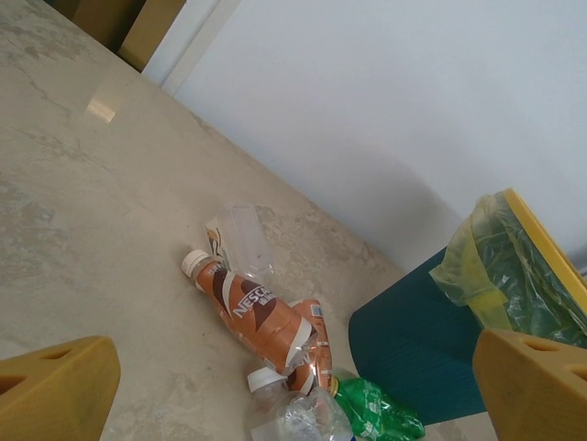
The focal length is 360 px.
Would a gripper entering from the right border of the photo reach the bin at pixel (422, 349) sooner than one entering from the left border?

Yes

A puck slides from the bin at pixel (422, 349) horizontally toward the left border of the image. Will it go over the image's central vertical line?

Yes

